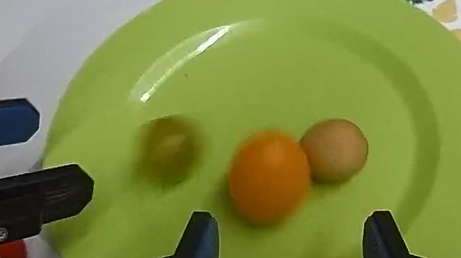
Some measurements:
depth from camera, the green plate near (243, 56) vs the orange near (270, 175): farther
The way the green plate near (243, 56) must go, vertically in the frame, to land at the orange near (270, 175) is down.
